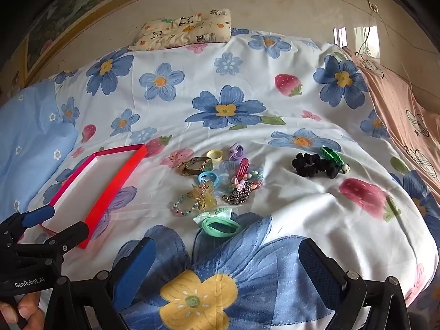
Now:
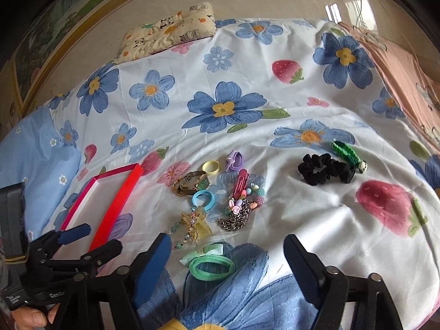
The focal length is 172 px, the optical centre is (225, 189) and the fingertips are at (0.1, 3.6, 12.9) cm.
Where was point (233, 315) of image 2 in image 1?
[243, 265]
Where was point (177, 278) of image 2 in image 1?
[187, 237]
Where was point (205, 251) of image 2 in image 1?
[216, 212]
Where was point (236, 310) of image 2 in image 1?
[246, 260]
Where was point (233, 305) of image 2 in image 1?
[243, 256]
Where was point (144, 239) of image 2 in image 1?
[149, 207]
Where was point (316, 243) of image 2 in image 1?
[307, 215]
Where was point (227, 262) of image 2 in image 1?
[235, 224]
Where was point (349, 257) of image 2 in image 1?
[335, 228]
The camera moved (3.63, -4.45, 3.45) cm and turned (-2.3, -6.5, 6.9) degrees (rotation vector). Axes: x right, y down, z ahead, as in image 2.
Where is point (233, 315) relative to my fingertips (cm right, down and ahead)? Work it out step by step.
In image 1: (243, 265)
Lens distortion: too large to triangulate
Depth by eye: about 11.8 cm
Right of the camera: about 0.6 cm
Down from the camera: about 10.9 cm
Offset = (right, down, depth) - fingertips = (0.6, 10.9, 11.8) - (0.1, 3.6, 12.9) = (0.5, 7.3, -1.1) cm
Between the fingers? no
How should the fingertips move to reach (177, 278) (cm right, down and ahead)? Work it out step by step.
In image 1: (187, 237)
Lens distortion: too large to triangulate
Depth by eye: about 16.3 cm
Right of the camera: about -5.3 cm
Down from the camera: about 9.7 cm
Offset = (right, down, depth) - fingertips = (-5.3, 9.7, 16.3) - (0.1, 3.6, 12.9) = (-5.4, 6.1, 3.4) cm
Between the fingers? no
